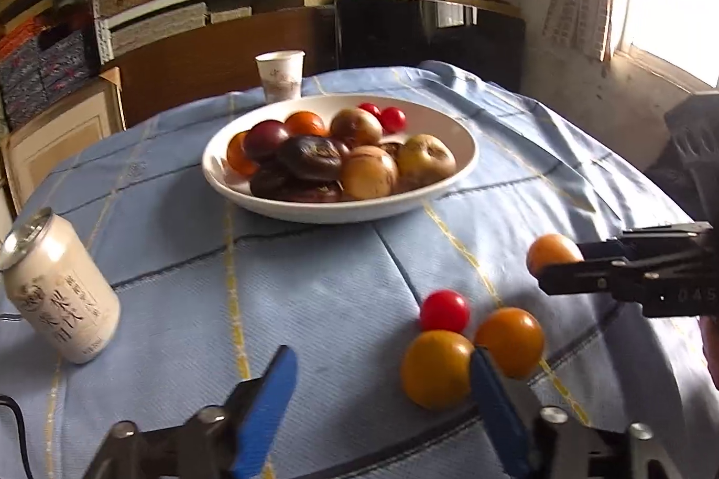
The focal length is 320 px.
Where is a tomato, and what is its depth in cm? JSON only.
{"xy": [445, 310], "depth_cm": 16.2}
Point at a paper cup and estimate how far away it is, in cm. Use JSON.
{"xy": [279, 74], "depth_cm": 38.0}
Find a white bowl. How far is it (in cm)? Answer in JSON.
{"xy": [282, 206], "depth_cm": 19.4}
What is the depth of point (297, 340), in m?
0.170
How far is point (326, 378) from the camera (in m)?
0.156
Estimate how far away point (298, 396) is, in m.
0.149
